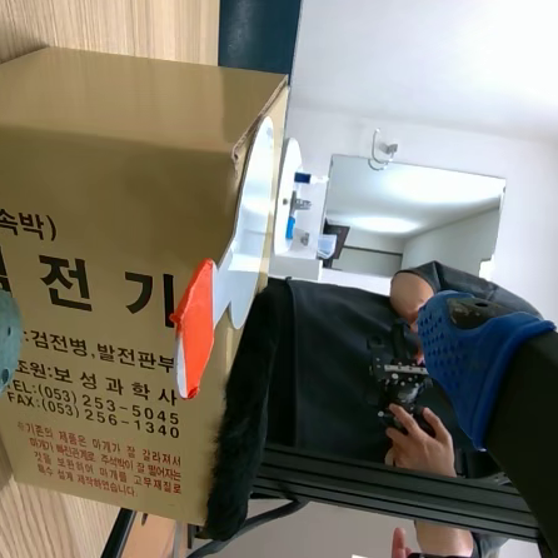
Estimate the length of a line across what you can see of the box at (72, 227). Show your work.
Real size ≈ 19.3 cm
Endpoints: (42, 485), (93, 53)
Apparent size = √((93 - 42)² + (485 - 53)²) = 435 px
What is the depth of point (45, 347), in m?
0.175
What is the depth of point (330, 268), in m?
2.857
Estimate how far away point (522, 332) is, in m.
0.084
